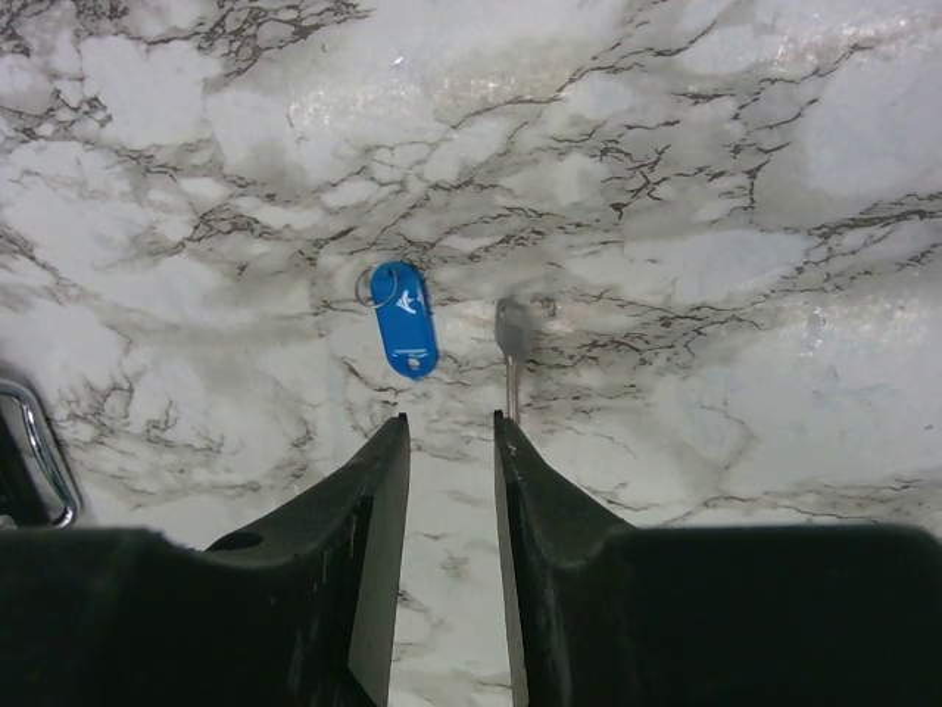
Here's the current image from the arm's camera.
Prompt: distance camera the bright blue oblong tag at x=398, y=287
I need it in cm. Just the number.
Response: 22.6

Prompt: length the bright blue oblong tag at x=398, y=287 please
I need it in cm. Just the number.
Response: 4.9

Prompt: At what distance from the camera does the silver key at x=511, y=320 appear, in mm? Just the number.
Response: 221

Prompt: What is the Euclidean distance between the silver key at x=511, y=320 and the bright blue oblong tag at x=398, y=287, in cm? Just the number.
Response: 4.6

